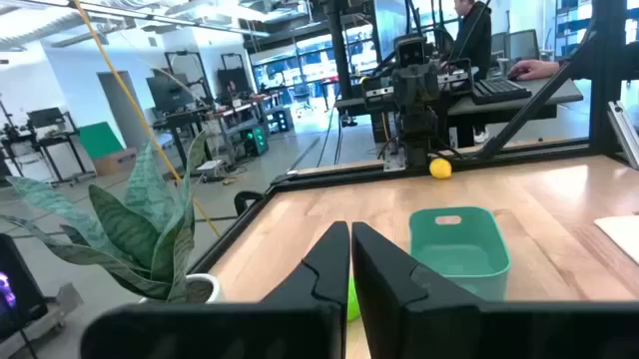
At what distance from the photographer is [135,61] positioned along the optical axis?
15.834ft

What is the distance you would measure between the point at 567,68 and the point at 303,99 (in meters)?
4.52

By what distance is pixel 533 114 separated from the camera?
66.1cm

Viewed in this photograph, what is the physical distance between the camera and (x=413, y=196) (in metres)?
0.64

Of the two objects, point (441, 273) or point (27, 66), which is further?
point (27, 66)

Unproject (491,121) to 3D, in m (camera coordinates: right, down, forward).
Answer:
(0.532, -0.193, 1.008)

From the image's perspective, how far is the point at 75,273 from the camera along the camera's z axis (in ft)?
8.53

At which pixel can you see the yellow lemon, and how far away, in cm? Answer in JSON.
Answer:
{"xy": [440, 169], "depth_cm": 68.8}

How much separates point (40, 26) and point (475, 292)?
6.56 meters

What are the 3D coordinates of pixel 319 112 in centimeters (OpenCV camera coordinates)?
(-4.7, -107.3, 492.2)

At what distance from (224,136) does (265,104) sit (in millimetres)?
1004

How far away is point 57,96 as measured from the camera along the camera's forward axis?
4.93m

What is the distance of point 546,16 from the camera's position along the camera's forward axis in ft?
12.83

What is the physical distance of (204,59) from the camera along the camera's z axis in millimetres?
4976

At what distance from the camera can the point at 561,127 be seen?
91.9 cm

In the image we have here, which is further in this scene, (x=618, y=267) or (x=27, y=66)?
(x=27, y=66)

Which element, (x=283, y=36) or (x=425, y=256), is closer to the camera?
(x=425, y=256)

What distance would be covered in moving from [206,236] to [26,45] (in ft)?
15.05
